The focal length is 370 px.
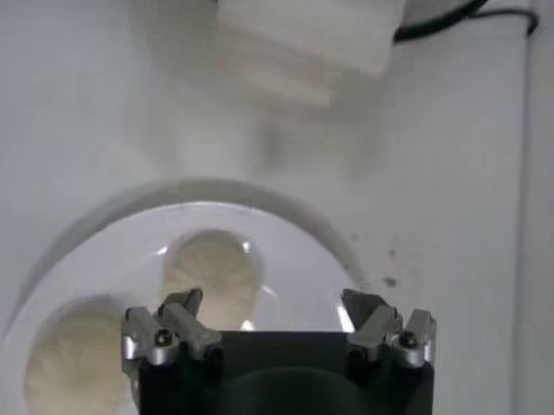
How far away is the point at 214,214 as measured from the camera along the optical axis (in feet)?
1.00

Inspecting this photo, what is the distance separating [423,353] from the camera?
15.0 cm

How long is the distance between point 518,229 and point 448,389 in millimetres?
180

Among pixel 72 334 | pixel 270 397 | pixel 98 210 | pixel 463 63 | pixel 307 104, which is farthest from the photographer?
pixel 463 63

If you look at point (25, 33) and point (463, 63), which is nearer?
point (25, 33)

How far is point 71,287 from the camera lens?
0.901ft

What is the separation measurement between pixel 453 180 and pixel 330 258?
160 millimetres

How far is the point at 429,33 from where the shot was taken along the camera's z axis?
1.296 ft

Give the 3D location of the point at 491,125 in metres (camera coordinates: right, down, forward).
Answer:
(0.226, -0.086, 0.403)

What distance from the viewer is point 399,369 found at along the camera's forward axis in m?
0.15

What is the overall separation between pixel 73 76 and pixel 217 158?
142 millimetres

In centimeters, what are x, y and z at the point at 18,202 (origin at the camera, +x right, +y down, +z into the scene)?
(-21.4, -0.4, 29.1)

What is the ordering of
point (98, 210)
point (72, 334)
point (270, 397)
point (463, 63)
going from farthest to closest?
1. point (463, 63)
2. point (98, 210)
3. point (72, 334)
4. point (270, 397)

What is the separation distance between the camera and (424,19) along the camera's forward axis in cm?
39.6

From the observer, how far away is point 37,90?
301 mm

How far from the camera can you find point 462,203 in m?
0.39

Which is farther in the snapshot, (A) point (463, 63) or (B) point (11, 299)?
(A) point (463, 63)

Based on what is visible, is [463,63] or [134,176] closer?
[134,176]

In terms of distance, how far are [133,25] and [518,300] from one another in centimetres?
46.3

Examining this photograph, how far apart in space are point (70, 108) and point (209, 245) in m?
0.17

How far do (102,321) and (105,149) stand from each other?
144 millimetres

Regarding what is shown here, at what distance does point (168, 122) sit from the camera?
325mm

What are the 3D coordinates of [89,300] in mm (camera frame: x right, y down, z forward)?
(-148, 73, 281)
